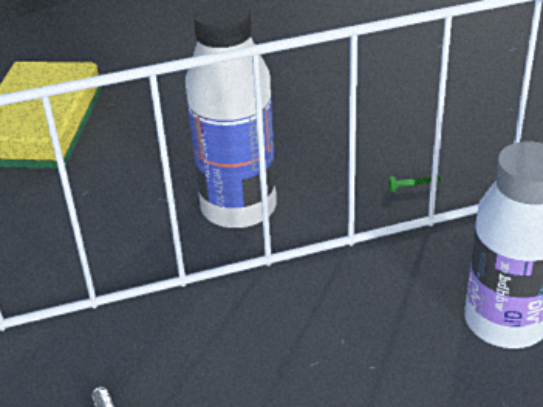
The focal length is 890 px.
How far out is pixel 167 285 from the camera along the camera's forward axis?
487 millimetres

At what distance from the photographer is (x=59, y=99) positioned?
60.0 centimetres

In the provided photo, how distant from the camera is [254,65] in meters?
0.42

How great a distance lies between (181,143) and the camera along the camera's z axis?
0.60 metres

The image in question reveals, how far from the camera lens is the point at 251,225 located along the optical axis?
1.732ft

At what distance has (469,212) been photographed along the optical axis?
52.3 cm

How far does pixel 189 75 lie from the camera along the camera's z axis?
479 mm
